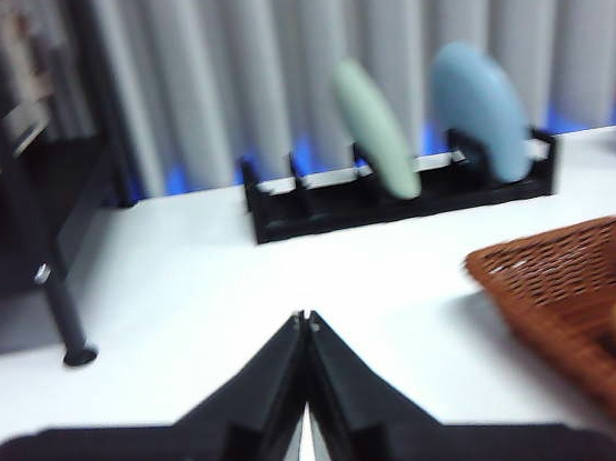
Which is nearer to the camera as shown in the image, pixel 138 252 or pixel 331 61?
pixel 138 252

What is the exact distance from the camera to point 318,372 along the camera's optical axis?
0.320ft

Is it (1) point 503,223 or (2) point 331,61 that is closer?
(1) point 503,223

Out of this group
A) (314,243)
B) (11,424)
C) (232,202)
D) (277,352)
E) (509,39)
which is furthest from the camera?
(509,39)

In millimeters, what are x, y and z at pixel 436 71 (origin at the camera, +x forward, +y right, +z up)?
(675, 171, 213)

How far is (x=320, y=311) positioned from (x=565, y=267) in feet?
0.713

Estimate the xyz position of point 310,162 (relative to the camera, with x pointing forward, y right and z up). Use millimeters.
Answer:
(865, 5, 117)

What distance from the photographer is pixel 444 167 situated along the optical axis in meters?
0.738

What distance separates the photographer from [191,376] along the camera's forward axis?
1.339ft

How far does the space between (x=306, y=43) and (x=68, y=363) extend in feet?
1.865

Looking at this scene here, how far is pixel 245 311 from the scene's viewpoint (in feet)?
1.587

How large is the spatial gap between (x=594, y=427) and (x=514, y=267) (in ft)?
0.444

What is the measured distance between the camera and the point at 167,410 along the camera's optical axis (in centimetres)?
37.5

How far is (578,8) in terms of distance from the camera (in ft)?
2.809

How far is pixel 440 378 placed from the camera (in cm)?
38.3

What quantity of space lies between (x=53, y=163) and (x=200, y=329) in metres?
0.309

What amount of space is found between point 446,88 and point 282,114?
255mm

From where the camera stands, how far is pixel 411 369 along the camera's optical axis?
39.5 centimetres

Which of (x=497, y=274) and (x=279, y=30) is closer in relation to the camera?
(x=497, y=274)

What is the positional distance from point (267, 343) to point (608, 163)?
31.60 inches

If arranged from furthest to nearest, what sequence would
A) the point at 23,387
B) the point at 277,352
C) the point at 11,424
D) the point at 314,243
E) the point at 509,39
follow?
the point at 509,39 > the point at 314,243 > the point at 23,387 > the point at 11,424 > the point at 277,352

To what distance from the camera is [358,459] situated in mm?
69

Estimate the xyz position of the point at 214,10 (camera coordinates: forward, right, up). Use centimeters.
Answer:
(73.3, -13.6, 32.0)
